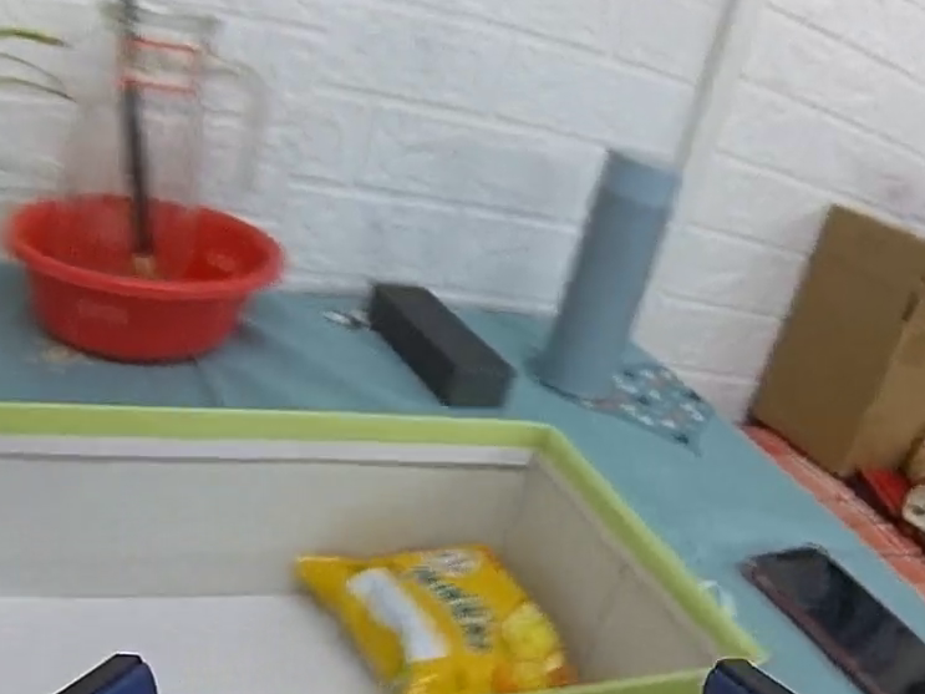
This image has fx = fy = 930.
> If someone who confuses left with right were asked to point at the object on the left here, which would they point at, the grey cylinder at (580, 356) or the phone?
A: the grey cylinder
B: the phone
B
> Moving your eyes downward from the top of the picture, which do you hit first: the phone or the grey cylinder at (580, 356)?
A: the grey cylinder
B: the phone
A
> If this shot were printed on clear film and looked at from the front, would the phone appear on the right or left of the grey cylinder at (580, 356)?
A: right
B: left
A
